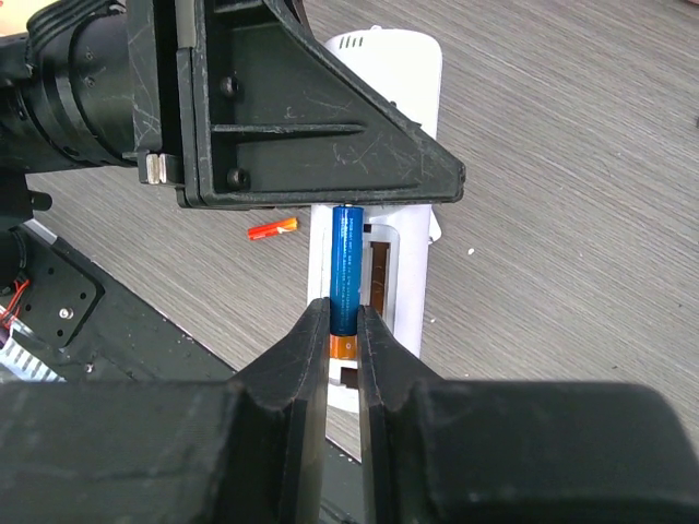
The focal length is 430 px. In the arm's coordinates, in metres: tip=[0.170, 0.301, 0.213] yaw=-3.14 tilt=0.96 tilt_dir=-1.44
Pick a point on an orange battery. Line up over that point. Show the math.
Orange battery: at (285, 226)
Going straight down, the gripper lands at: (343, 313)
Error right in the image ≈ -0.085 m
Error up in the image ≈ 0.061 m
Image right, in the arm's axes = (cos(yaw), sin(yaw)) = (cos(-3.14), sin(-3.14)) = (-1.000, -0.002)
Image up, in the arm's axes = (-sin(yaw), cos(yaw)) = (0.002, -1.000)
Move = error right × image right + error up × image up = -0.085 × (-1.000, -0.002) + 0.061 × (0.002, -1.000) = (0.085, -0.061) m
Target = tip + move = (0.170, 0.301) + (0.085, -0.061) = (0.255, 0.240) m
Distance to move = √(0.085² + (-0.061)²) = 0.105 m
Lined up already (within 0.02 m)? 0.105 ≥ 0.02, so no
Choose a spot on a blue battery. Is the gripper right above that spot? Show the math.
Blue battery: at (347, 218)
Going straight down, the gripper lands at: (343, 313)
Error right in the image ≈ 0.003 m
Error up in the image ≈ 0.031 m
Image right, in the arm's axes = (cos(yaw), sin(yaw)) = (cos(-3.14), sin(-3.14)) = (-1.000, -0.002)
Image up, in the arm's axes = (-sin(yaw), cos(yaw)) = (0.002, -1.000)
Move = error right × image right + error up × image up = 0.003 × (-1.000, -0.002) + 0.031 × (0.002, -1.000) = (-0.003, -0.031) m
Target = tip + move = (0.170, 0.301) + (-0.003, -0.031) = (0.167, 0.270) m
Distance to move = √((-0.003)² + (-0.031)²) = 0.031 m
Lined up (within 0.02 m)? 0.031 ≥ 0.02, so no
